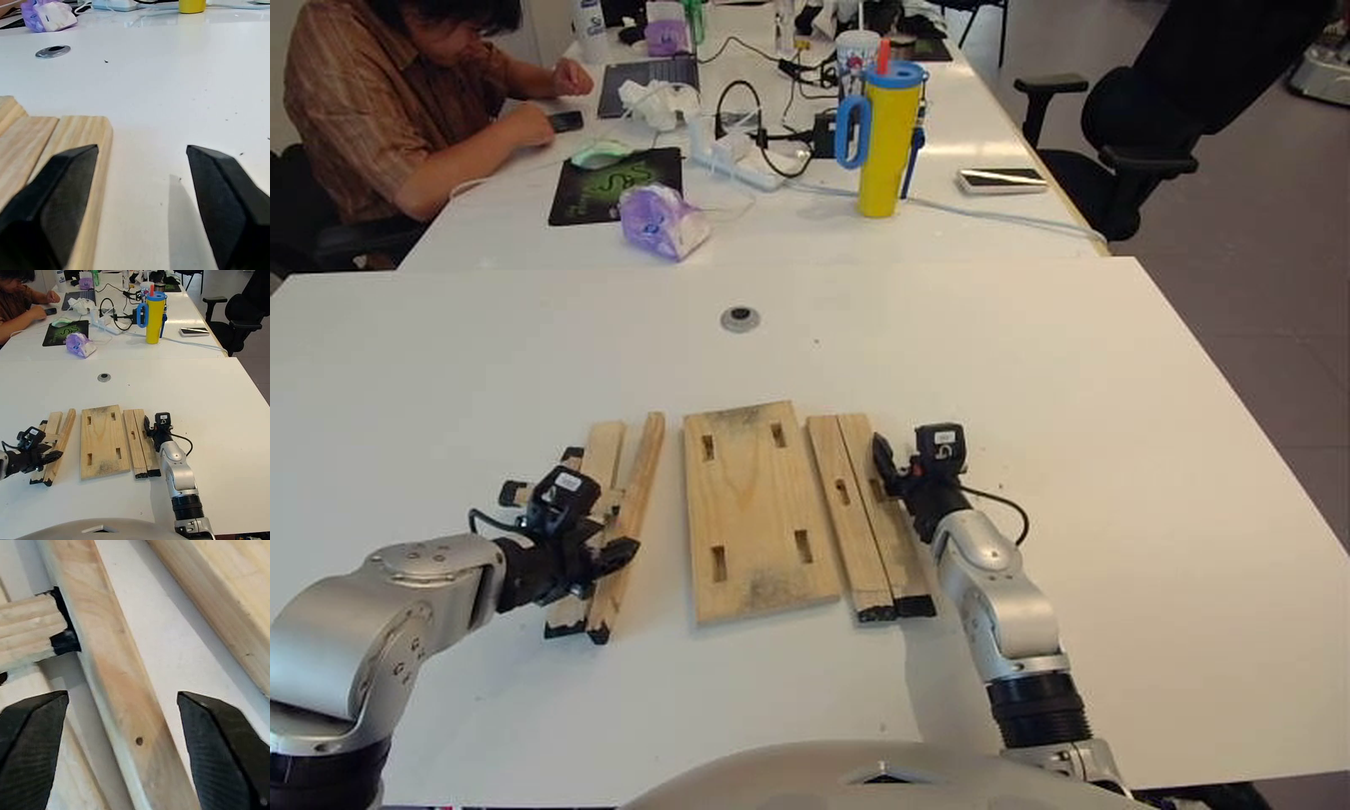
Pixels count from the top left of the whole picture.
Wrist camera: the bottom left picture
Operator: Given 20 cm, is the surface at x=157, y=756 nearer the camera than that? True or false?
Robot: true
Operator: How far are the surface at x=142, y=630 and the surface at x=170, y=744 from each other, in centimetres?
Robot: I get 7 cm.
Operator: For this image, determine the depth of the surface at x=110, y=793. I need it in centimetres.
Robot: Depth: 12 cm.
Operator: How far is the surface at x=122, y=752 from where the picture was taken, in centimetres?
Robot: The camera is 10 cm from the surface at x=122, y=752.
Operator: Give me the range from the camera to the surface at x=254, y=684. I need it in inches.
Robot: Roughly 6 in from the viewpoint.
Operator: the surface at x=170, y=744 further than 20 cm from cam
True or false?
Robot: false
